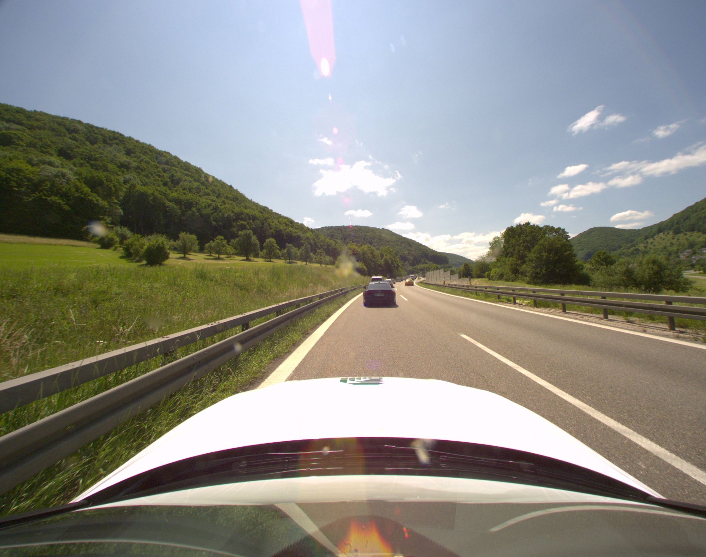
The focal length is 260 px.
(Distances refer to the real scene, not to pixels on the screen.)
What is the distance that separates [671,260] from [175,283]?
58089 mm

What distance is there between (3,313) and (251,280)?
12.5m

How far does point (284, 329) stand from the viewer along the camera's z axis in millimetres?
6780

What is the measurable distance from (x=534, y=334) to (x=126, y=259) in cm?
9639

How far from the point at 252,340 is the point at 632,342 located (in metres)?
8.34

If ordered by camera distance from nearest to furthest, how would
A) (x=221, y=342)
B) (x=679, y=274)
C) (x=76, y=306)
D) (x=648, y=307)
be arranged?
(x=221, y=342) < (x=76, y=306) < (x=648, y=307) < (x=679, y=274)

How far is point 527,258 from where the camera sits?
5677 cm

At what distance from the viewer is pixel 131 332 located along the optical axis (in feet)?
21.8

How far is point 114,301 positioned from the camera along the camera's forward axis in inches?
314

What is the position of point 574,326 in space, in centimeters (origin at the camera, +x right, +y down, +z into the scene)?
(664, 149, 809)

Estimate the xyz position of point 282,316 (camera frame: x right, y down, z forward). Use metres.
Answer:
(-1.84, 0.94, 6.43)

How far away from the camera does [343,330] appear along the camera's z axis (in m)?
7.98

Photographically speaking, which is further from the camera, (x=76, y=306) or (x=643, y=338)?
(x=76, y=306)

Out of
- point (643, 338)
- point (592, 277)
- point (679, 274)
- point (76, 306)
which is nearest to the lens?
point (643, 338)

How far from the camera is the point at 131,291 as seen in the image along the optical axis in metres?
9.11

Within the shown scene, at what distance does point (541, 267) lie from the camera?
5359cm

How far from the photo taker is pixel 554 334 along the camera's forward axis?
7037 mm

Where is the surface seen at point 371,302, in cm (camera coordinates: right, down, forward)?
(73, 133, 1428)

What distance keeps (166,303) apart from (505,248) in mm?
83556

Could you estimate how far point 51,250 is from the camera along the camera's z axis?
76475 mm

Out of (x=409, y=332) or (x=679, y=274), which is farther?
(x=679, y=274)

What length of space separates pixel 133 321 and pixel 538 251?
63.2 m
